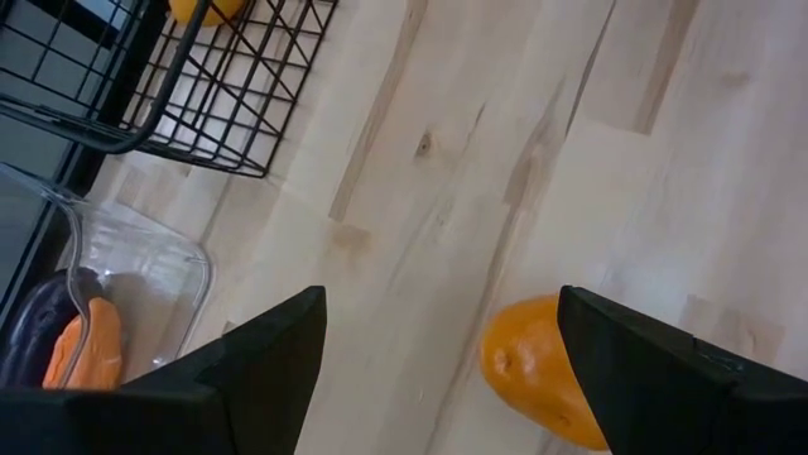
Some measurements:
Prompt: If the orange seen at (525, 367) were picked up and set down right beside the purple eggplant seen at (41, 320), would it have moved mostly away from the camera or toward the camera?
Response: away from the camera

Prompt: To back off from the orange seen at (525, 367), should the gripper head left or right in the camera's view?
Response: left

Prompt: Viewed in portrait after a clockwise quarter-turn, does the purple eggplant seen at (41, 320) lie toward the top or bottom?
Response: top

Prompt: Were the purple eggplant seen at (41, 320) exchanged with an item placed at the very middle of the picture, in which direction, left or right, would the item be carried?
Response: left

